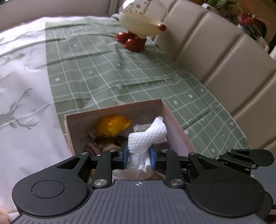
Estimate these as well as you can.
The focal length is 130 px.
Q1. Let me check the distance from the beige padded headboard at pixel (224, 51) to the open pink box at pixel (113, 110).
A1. 46.7 cm

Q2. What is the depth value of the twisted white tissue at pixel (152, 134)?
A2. 12.7 cm

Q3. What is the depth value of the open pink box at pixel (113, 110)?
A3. 21.7 cm

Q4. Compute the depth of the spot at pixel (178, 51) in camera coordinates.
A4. 54.4 cm

